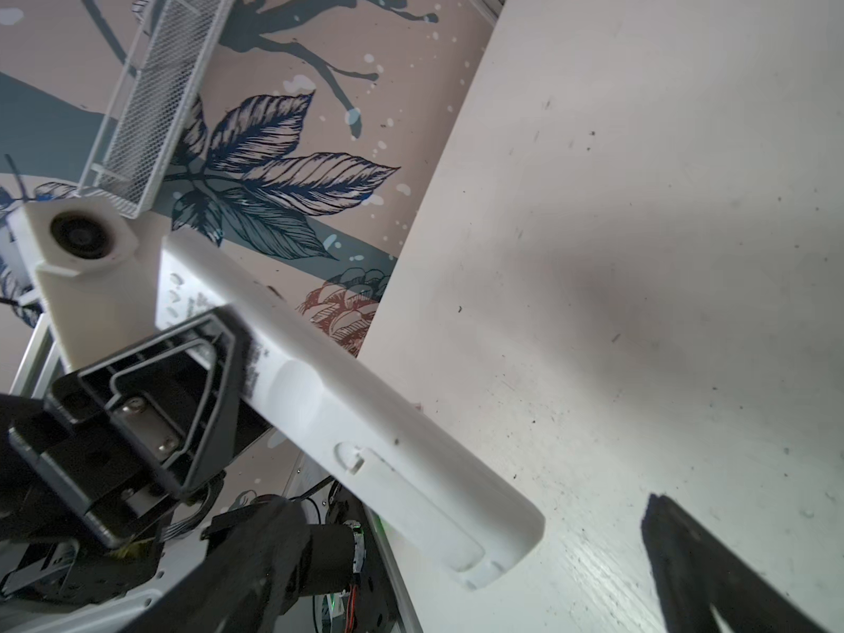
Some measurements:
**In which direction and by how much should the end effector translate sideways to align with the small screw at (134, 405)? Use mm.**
Left by 142mm.

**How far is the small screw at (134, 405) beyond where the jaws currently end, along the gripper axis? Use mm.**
57mm.

